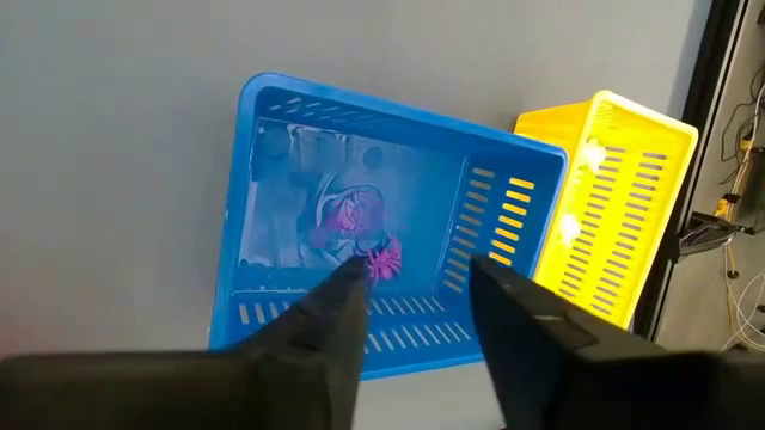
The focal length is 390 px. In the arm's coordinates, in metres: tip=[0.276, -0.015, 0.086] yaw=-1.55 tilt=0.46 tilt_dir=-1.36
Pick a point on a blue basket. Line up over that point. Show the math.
Blue basket: pixel (357, 215)
Spot straight below the gripper: (317, 203)
Gap right in the picture ≈ 0.022 m
Gap up in the picture ≈ -0.009 m
Picture right, in the arm's axes = (cos(yaw), sin(yaw)) = (cos(-1.55), sin(-1.55)) = (0.021, -1.000)
Picture up, in the arm's axes = (-sin(yaw), cos(yaw)) = (1.000, 0.021)
Move = gap right × picture right + gap up × picture up = 0.022 × (0.021, -1.000) + (-0.009) × (1.000, 0.021) = (-0.009, -0.022) m
Target = tip + move = (0.276, -0.015) + (-0.009, -0.022) = (0.267, -0.037) m
Distance to move = √((-0.009)² + (-0.022)²) = 0.024 m
Lined up to begin with (within 0.02 m)? 0.024 ≥ 0.02, so no
